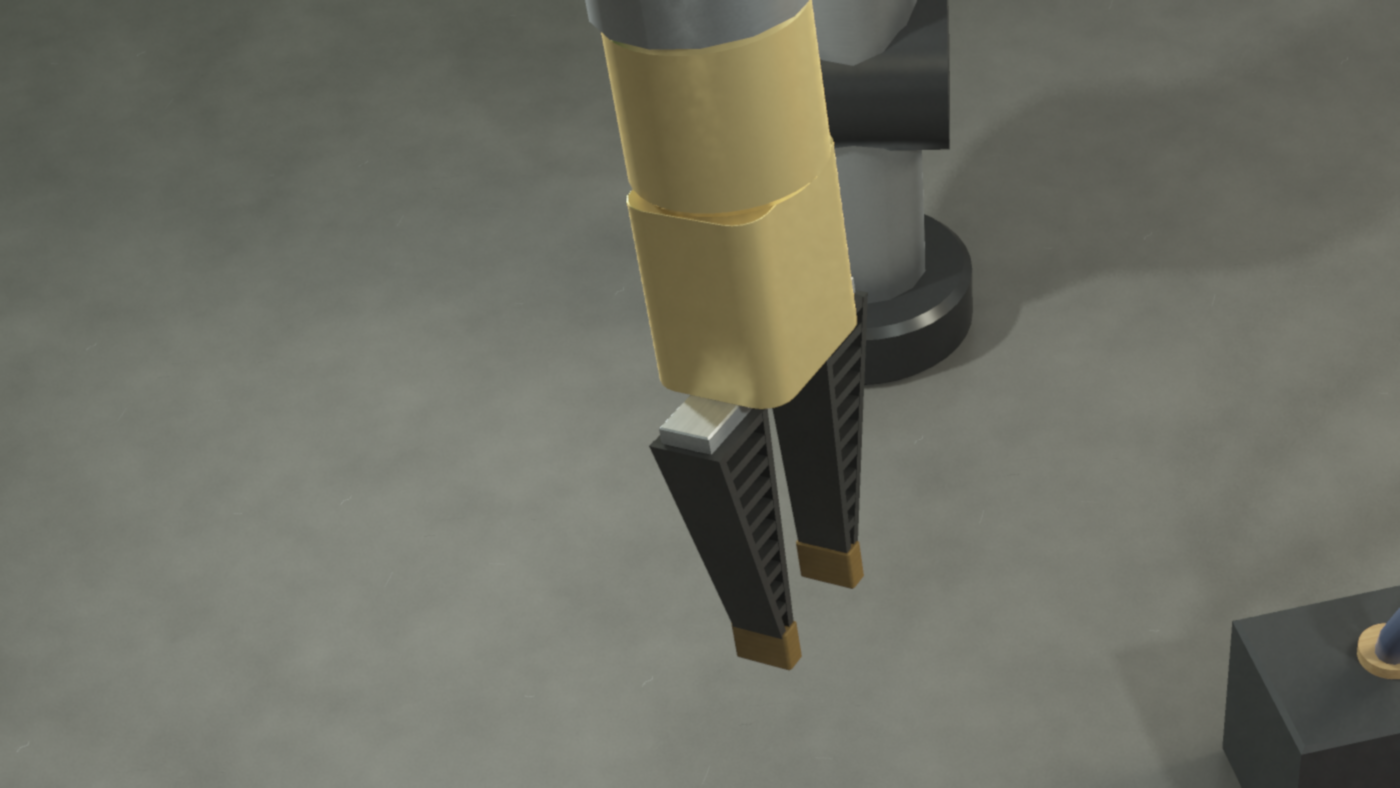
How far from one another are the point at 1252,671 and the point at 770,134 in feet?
1.31

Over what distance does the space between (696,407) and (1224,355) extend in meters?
0.56

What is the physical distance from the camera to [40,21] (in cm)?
154.8

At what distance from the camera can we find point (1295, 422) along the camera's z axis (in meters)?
1.20

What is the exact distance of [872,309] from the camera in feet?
4.03

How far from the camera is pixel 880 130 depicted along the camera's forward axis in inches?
45.55

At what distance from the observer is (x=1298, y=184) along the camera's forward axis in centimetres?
133.2

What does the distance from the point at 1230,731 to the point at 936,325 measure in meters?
0.27

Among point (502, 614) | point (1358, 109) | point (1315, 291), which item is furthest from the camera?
point (1358, 109)

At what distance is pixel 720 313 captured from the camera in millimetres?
715

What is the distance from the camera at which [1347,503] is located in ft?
3.79

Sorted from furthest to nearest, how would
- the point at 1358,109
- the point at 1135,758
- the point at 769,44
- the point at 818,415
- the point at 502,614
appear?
the point at 1358,109
the point at 502,614
the point at 1135,758
the point at 818,415
the point at 769,44

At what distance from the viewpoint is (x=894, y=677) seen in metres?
1.10

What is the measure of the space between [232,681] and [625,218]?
1.161 feet

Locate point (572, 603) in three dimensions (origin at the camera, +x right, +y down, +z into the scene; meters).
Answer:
(-0.056, 0.092, 1.147)

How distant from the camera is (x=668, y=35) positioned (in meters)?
0.67

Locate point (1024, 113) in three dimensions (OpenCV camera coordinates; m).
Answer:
(0.174, -0.150, 1.398)

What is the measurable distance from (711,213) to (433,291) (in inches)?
25.26

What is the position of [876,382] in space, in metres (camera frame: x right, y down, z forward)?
(0.084, -0.005, 1.236)

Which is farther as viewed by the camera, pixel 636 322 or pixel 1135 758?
pixel 636 322

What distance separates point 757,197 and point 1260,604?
0.50 metres

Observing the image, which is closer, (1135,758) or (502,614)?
(1135,758)
